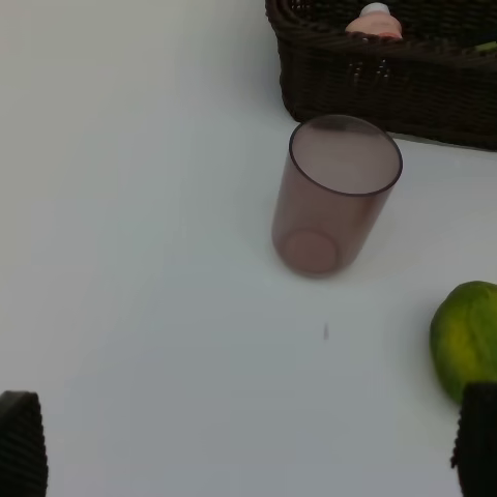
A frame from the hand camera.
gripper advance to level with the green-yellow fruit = 21cm.
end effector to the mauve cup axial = 24cm.
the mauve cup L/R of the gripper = Right.
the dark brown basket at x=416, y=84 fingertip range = 41cm.
